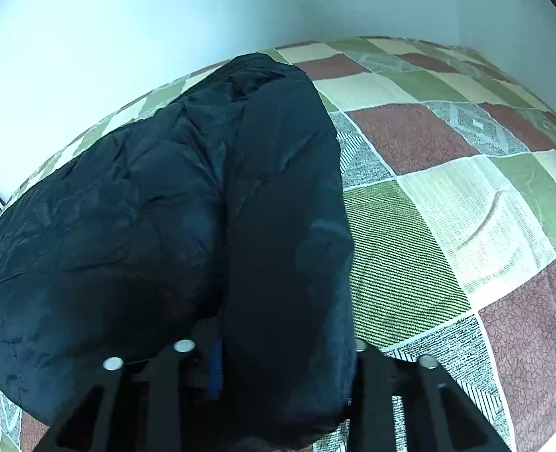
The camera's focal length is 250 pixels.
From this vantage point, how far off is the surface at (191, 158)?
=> 6.5 inches, roughly.
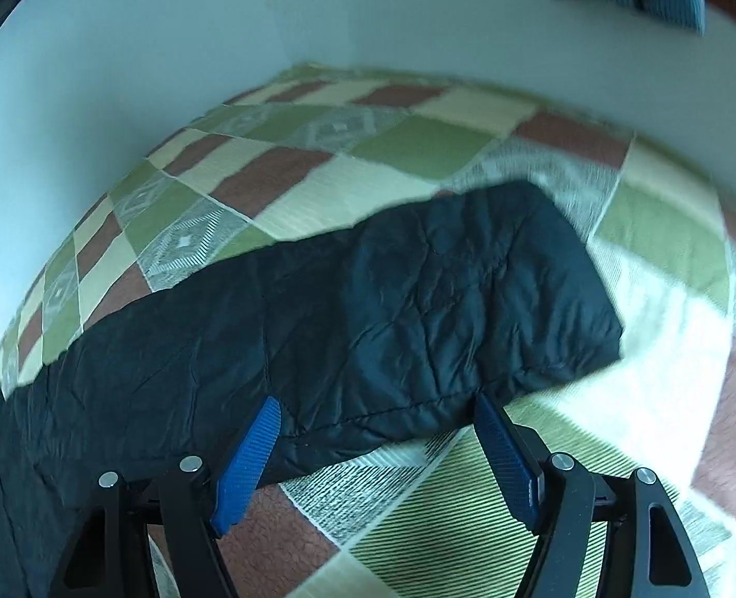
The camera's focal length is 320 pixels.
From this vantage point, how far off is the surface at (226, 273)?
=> 7.6 inches, roughly.
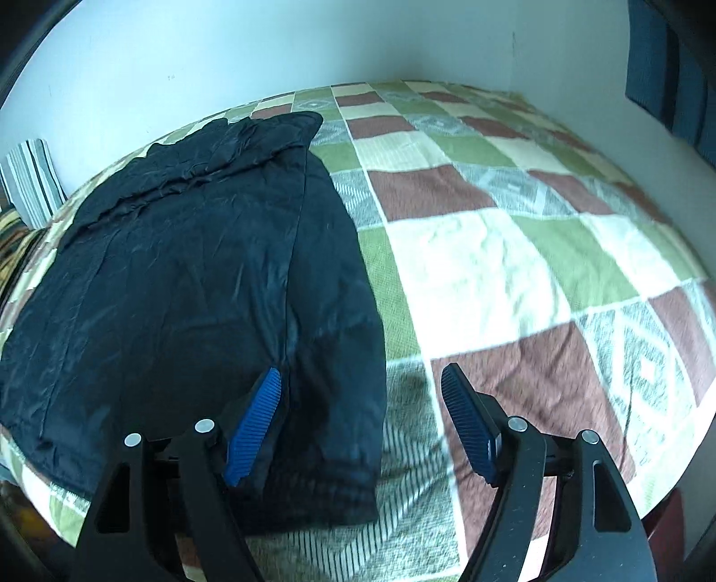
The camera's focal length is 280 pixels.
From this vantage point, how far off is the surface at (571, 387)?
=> 4.3 inches, roughly.
